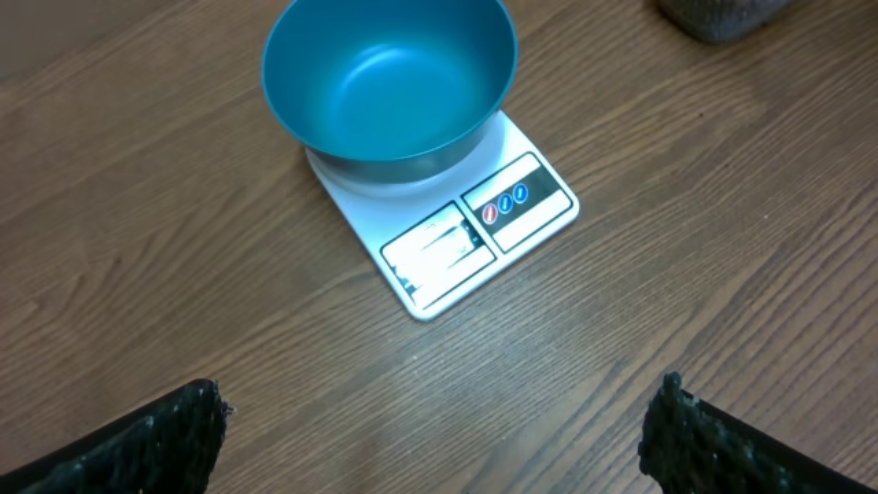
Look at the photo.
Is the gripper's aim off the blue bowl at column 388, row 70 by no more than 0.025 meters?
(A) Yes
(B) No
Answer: B
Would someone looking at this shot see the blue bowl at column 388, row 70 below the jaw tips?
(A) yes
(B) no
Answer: B
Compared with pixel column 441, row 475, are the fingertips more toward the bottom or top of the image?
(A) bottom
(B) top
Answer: B
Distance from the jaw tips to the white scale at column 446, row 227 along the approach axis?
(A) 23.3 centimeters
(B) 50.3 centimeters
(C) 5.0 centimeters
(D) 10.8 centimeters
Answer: A
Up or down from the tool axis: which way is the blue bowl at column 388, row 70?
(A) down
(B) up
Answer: B
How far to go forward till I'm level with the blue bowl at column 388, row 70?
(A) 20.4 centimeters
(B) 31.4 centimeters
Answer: B
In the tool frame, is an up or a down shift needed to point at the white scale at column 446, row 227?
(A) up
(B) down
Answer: B
